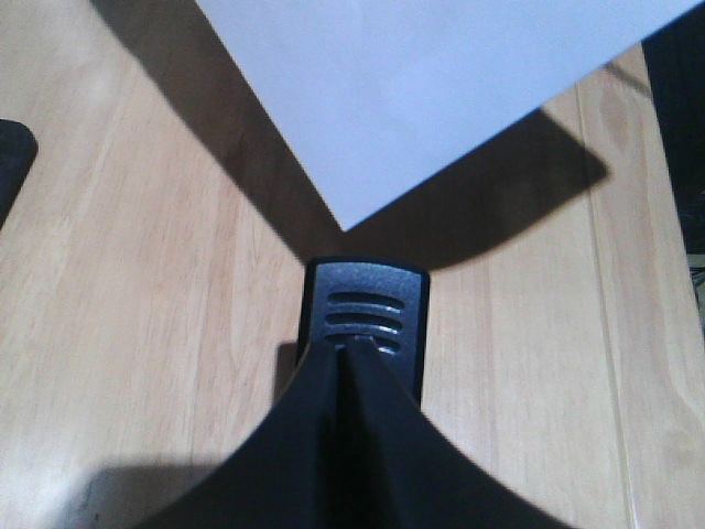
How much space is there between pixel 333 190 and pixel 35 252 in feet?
0.450

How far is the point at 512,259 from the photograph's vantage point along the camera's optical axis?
0.780 ft

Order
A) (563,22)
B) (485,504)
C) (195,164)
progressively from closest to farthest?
(485,504)
(563,22)
(195,164)

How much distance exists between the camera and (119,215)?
0.781ft

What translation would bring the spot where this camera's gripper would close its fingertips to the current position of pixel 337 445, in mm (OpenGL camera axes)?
(0, -6, 24)

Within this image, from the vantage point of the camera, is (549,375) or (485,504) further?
(549,375)

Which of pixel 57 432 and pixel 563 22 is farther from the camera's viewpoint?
pixel 57 432

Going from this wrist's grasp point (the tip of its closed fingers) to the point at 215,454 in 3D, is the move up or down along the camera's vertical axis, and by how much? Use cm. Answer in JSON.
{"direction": "down", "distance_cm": 4.6}

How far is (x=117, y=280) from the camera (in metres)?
0.225

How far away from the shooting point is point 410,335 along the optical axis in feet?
0.418

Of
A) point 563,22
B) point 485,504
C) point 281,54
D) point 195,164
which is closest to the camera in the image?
point 485,504

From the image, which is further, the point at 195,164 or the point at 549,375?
the point at 195,164

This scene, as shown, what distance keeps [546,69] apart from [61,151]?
210 mm

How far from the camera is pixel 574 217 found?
0.248m

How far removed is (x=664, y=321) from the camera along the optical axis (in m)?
0.229

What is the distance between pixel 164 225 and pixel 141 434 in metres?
0.086

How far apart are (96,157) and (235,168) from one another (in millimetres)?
63

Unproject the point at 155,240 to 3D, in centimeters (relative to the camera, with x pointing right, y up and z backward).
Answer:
(-7.7, 0.1, -23.3)

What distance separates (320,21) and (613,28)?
81 millimetres

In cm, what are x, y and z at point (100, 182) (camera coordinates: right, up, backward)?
(-10.6, 2.7, -24.5)

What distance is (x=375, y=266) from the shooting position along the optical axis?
13.2 cm

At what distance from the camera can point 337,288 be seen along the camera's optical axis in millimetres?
130

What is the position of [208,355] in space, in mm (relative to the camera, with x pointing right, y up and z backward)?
(-50, -43, -212)

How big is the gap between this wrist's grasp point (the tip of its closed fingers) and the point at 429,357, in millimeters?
104

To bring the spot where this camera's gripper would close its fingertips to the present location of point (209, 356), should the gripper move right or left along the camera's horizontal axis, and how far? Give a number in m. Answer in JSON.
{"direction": "left", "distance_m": 0.050}

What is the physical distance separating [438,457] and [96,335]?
0.586ft

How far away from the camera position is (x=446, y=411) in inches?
8.16
